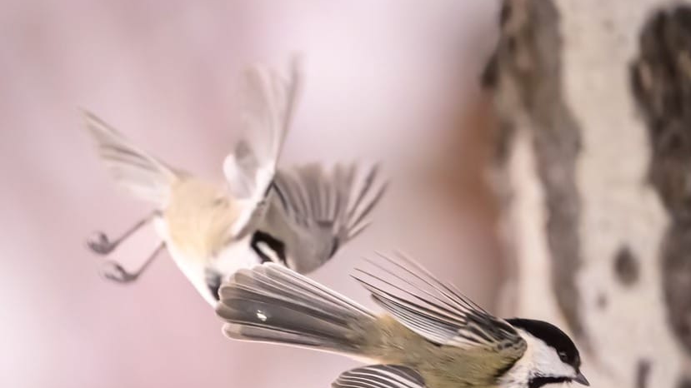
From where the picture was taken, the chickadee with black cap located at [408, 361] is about 461 millimeters away.
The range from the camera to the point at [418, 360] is 466 millimeters.
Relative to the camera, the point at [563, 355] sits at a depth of 460 millimeters.
